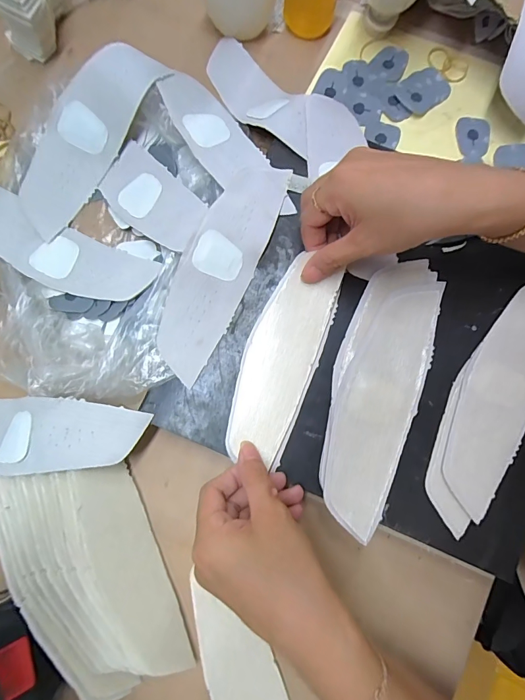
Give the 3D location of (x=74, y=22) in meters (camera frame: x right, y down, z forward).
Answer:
(-0.192, -0.334, 0.396)

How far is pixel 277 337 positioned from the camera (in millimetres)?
300

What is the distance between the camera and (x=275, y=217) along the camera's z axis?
32.0cm

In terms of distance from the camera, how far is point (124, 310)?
0.322 meters

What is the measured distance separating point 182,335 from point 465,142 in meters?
0.324

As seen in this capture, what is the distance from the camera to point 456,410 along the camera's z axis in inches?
11.52

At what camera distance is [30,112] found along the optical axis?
337 mm

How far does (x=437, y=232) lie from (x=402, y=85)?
0.228 m

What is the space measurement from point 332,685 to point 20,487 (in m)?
0.241

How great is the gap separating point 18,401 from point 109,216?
17.8 centimetres

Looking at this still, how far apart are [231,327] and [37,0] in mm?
341

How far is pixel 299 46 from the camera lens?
38.9 centimetres

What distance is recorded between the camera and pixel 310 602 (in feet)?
0.659

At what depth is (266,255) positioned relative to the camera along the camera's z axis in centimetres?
32.2

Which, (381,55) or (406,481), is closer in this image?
(406,481)

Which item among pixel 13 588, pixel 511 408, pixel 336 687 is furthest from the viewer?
pixel 511 408

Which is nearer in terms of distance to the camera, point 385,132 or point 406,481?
point 406,481

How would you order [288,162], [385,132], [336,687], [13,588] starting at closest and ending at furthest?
[336,687], [13,588], [288,162], [385,132]

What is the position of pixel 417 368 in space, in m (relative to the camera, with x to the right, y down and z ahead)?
(0.118, 0.014, 0.287)

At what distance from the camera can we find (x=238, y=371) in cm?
30.4

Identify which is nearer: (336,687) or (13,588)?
(336,687)

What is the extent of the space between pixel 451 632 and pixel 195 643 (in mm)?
193

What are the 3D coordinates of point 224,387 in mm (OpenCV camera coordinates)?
(-30, 30, 301)
